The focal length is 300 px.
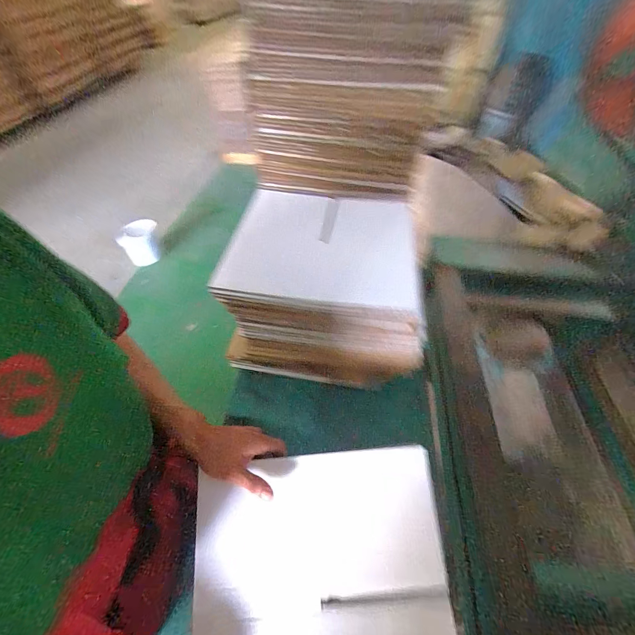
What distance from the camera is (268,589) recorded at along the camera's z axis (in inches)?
14.30

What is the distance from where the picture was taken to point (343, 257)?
30.54 inches

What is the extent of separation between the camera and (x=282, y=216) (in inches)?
27.37

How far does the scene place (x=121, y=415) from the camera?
32.7 centimetres

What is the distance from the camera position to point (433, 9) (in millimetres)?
371

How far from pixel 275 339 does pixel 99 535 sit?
1.118ft

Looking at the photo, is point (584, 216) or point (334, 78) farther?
point (584, 216)

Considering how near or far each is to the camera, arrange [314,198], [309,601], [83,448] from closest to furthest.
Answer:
1. [83,448]
2. [309,601]
3. [314,198]

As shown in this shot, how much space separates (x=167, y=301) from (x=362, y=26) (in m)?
1.82

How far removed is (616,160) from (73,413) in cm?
230.7

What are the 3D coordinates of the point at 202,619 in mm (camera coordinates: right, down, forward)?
(-134, 352, 349)

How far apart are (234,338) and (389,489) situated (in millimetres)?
360

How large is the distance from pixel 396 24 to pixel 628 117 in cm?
178.5

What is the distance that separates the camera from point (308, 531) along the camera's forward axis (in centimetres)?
39.0

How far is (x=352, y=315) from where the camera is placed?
1.543ft

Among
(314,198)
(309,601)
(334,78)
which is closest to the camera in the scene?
(309,601)

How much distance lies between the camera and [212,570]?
0.36 metres

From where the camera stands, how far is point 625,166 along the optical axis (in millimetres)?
1499

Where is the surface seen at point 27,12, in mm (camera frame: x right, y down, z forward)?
(-1567, -1650, 1617)

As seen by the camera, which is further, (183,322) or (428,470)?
(183,322)

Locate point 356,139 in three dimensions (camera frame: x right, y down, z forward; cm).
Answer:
(7.0, -32.3, 54.3)

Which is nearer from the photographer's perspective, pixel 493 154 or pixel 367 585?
pixel 367 585

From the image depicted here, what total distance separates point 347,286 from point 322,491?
21.60 inches
